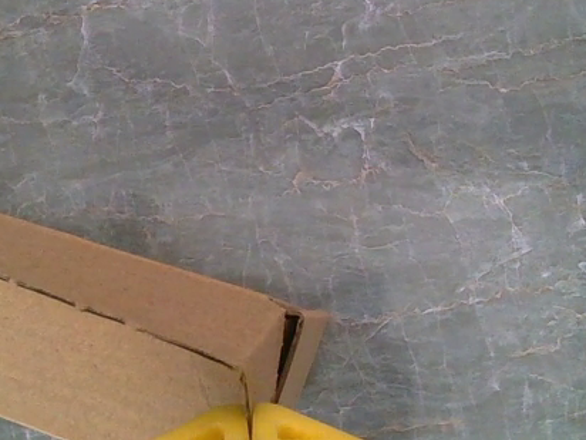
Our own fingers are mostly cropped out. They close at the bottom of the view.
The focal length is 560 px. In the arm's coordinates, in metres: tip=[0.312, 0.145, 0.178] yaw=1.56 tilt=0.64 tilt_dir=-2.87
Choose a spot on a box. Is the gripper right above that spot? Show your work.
Box: at (3, 312)
Spot straight below the gripper: (324, 356)
Error right in the picture: about -0.052 m
Error up in the picture: about 0.019 m
Picture right, in the arm's axes = (cos(yaw), sin(yaw)) = (cos(1.56), sin(1.56)) = (0.011, 1.000)
Picture up, in the arm's axes = (-sin(yaw), cos(yaw)) = (-1.000, 0.011)
Move = error right * picture right + error up * picture up = -0.052 * (0.011, 1.000) + 0.019 * (-1.000, 0.011) = (-0.020, -0.052) m
Target = tip + move = (0.312, 0.145) + (-0.020, -0.052) = (0.292, 0.093) m
Distance to move = sqrt((-0.020)^2 + (-0.052)^2) = 0.056 m
Lined up (within 0.02 m)? 0.056 >= 0.02, so no
